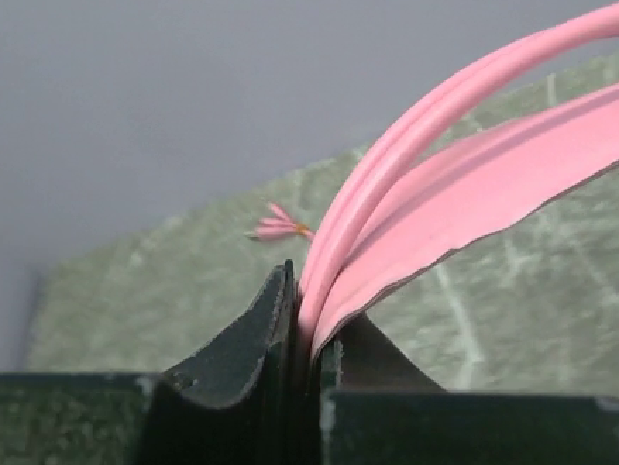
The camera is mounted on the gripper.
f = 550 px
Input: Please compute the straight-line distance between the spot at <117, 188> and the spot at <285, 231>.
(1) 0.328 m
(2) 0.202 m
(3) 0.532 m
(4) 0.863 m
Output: (2)
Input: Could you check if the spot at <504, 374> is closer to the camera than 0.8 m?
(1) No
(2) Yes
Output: (2)
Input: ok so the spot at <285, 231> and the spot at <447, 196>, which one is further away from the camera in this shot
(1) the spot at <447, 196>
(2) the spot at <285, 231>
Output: (2)
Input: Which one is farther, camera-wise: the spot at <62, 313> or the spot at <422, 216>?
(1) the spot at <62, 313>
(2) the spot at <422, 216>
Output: (1)
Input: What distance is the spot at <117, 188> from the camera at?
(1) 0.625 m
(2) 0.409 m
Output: (1)
